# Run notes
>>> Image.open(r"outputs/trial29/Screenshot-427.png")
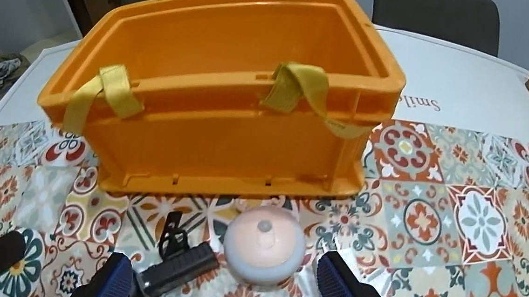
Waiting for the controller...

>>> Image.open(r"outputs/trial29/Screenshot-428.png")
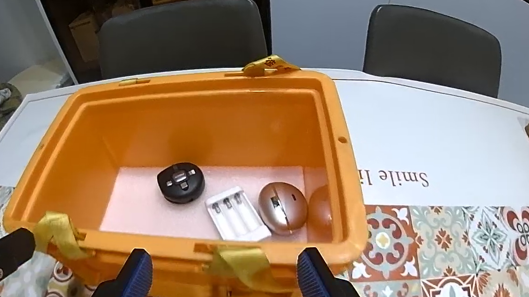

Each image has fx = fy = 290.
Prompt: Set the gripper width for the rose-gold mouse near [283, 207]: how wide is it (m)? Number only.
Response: 0.051

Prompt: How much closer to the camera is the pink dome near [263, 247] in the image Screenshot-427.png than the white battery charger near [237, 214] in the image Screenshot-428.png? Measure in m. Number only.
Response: 0.095

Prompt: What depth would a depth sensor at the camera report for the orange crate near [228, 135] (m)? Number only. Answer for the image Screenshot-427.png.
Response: 0.229

